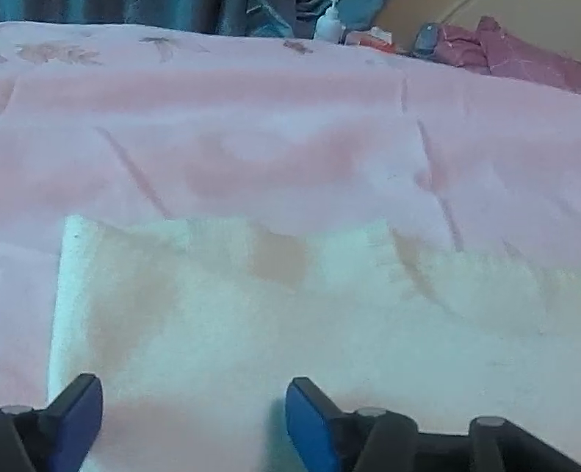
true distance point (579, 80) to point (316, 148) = 152.3 centimetres.
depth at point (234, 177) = 25.1 centimetres.
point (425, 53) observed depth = 145.3 centimetres.
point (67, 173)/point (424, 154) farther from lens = Point (424, 154).
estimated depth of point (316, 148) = 28.4 centimetres.
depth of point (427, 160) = 30.3 centimetres.
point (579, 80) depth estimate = 145.3 centimetres.
